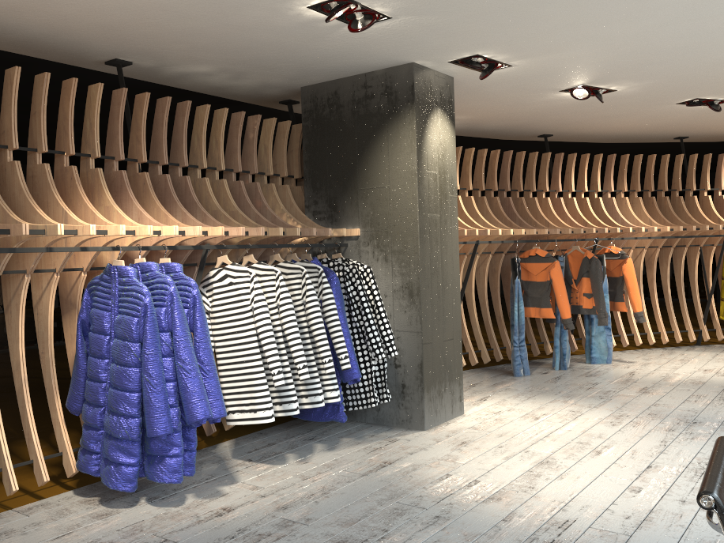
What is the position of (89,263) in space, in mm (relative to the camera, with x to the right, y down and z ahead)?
(-1679, -49, 4288)

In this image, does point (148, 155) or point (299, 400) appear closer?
point (299, 400)

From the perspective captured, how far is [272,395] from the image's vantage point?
463 cm

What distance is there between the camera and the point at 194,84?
18.6 feet

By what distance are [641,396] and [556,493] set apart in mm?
2805

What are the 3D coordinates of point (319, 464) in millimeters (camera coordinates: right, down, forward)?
(-274, 1247, 4547)

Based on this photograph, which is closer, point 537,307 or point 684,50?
point 684,50

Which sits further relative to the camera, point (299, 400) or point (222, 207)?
point (222, 207)

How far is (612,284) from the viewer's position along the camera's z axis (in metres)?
8.28

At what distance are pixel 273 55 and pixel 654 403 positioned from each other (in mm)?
4226

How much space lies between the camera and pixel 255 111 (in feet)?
24.4

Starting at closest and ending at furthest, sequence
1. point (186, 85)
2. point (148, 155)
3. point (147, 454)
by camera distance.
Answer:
1. point (147, 454)
2. point (186, 85)
3. point (148, 155)

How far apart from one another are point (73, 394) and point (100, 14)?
2.22 m

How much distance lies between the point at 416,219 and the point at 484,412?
1.78 metres

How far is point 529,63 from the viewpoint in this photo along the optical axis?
541 centimetres

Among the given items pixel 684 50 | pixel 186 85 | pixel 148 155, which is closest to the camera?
pixel 684 50

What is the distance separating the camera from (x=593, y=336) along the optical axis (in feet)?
26.5

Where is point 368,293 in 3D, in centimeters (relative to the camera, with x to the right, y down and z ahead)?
(5, 17, 534)

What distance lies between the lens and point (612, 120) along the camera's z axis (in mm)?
8036

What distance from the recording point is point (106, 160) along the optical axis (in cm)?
475

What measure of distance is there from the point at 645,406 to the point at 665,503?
2.35 metres

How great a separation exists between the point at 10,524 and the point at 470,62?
421 cm

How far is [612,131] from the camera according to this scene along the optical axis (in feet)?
28.9
